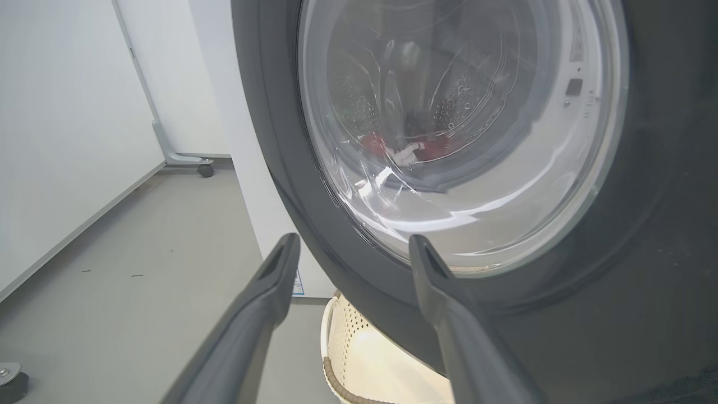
> Would you say the point at (x=277, y=211) lies more than 20 cm from where the camera is?
Yes.
> Can you tell how far the point at (x=224, y=30) is from the camera in centimetres? Tell me briefly.
Measured from the camera, the point at (x=224, y=30) is 31 cm away.
